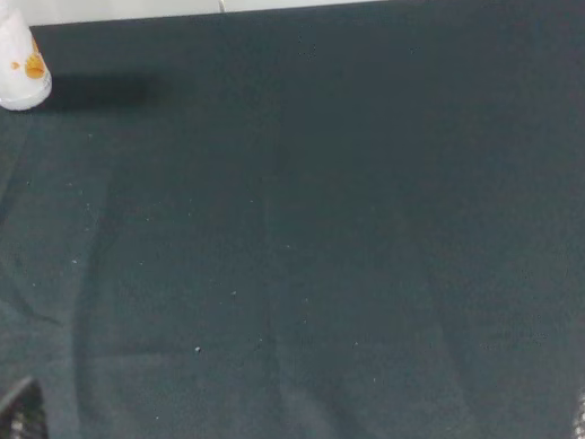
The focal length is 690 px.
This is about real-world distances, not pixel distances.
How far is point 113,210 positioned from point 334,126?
17.9 cm

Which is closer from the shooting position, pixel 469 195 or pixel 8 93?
pixel 469 195

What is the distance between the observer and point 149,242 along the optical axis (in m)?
0.473

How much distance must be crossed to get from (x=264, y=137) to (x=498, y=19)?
239 millimetres

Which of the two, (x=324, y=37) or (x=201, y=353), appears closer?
(x=201, y=353)

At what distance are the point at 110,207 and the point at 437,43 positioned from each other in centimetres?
30.6

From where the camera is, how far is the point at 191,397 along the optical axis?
396 mm

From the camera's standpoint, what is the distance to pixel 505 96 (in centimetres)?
54.2

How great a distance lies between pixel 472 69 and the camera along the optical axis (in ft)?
1.856

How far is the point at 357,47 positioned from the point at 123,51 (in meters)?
0.206

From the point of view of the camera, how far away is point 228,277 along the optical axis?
1.472 ft

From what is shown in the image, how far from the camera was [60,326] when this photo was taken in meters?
0.433

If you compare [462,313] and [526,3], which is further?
[526,3]

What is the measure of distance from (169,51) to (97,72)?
6.5 centimetres

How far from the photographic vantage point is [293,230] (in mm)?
470

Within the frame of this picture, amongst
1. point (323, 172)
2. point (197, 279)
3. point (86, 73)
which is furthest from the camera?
point (86, 73)

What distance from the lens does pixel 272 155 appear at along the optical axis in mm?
519

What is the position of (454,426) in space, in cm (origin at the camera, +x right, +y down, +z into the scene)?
(8.8, 11.2, 37.6)

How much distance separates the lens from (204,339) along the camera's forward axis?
0.420 metres

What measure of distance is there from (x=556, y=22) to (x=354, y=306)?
33.7cm

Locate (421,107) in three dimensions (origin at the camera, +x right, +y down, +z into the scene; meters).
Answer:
(0.101, -0.087, 0.540)

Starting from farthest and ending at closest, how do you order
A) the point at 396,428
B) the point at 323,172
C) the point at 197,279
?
the point at 323,172
the point at 197,279
the point at 396,428

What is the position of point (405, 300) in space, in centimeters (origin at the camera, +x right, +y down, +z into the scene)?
(7.0, 5.1, 42.8)
